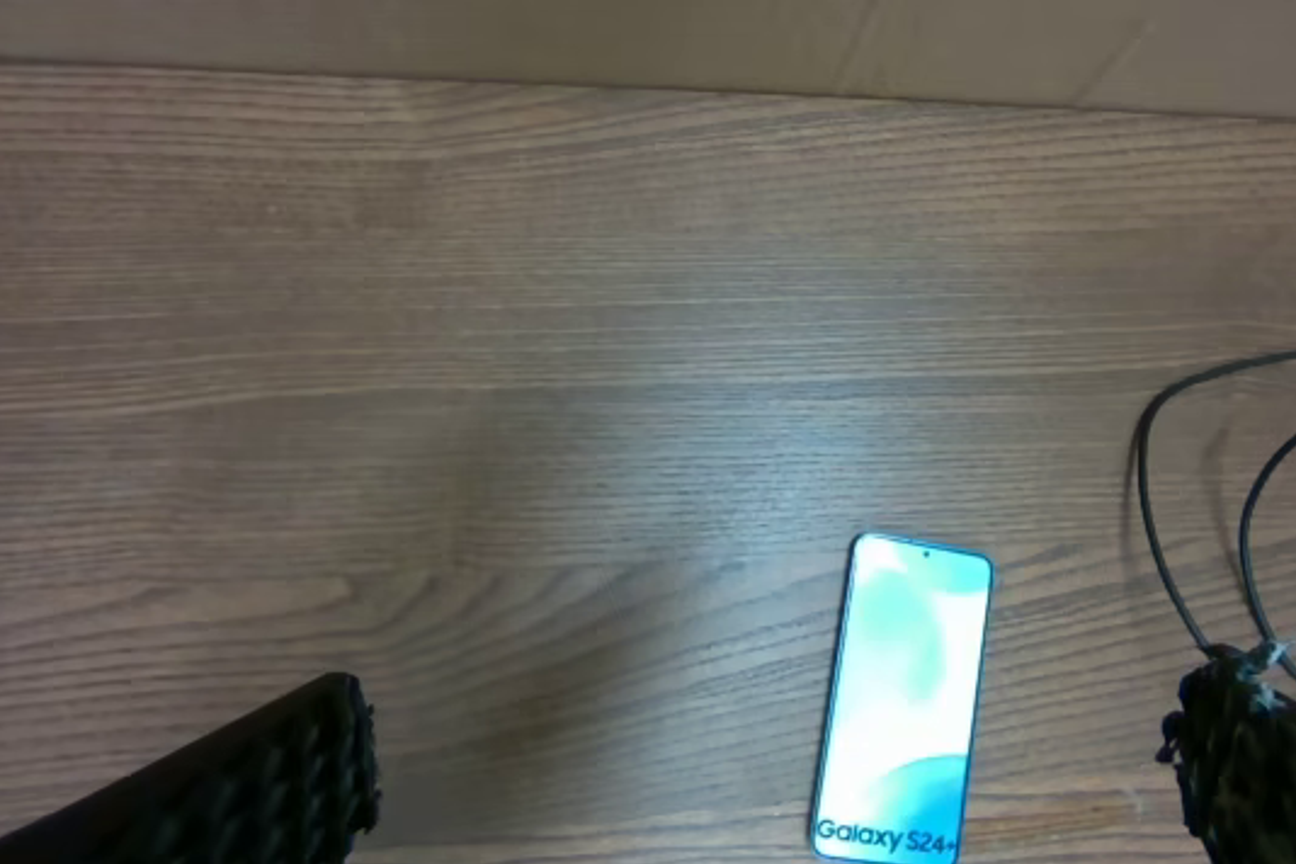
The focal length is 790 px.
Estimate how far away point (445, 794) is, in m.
0.361
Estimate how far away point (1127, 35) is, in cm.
40.6
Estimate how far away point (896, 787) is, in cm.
38.6
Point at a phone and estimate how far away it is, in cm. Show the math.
Position in the image: (889, 802)
Opposite edges: (832, 694), (973, 714)
Apparent size = sqrt((973 - 832)^2 + (714 - 694)^2) = 142 px
Actual size: about 7.3 cm
Distance from the camera = focal length * actual size / apparent size = 790 * 7.3 / 142 = 40.6 cm
